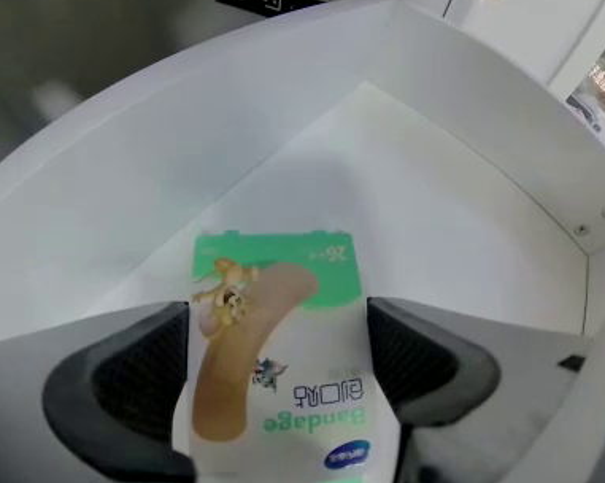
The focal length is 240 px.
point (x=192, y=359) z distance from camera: 0.110 metres
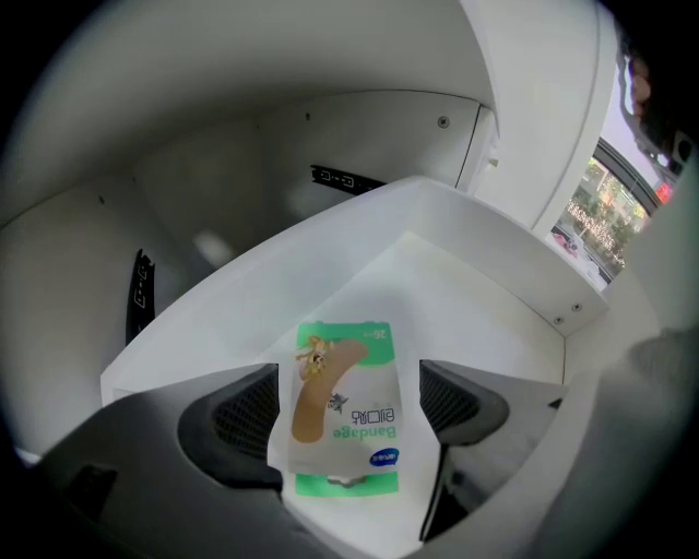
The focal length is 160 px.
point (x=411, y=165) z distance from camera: 0.197 metres
